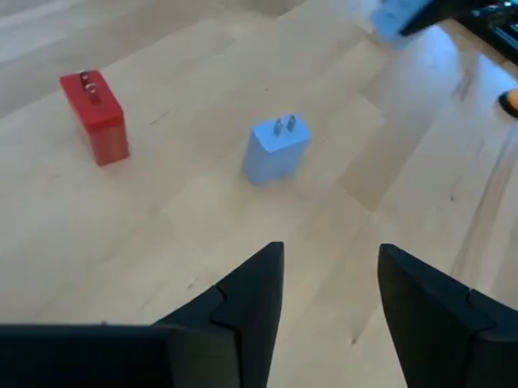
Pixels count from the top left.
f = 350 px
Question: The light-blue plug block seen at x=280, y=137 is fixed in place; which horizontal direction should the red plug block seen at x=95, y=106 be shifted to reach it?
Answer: right

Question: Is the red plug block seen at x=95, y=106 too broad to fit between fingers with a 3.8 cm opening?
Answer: no

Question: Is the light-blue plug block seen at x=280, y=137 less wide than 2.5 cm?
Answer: no

